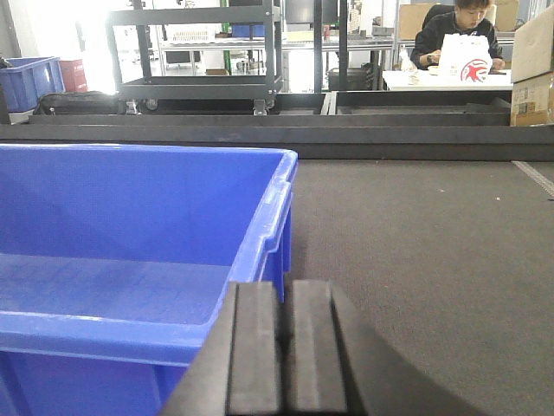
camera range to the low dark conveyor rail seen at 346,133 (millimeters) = 988
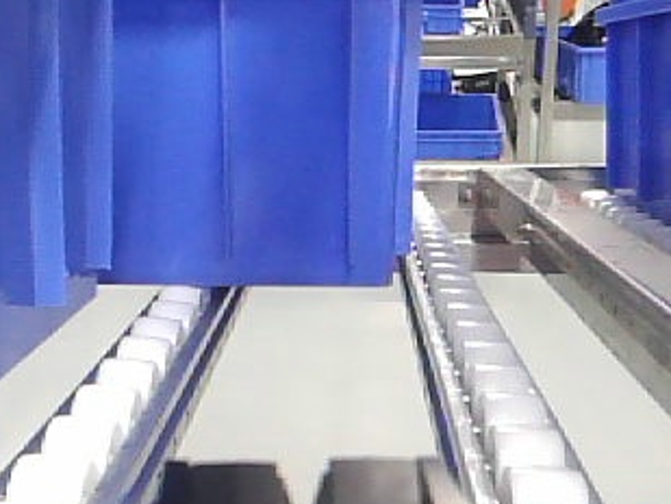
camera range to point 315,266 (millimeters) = 592
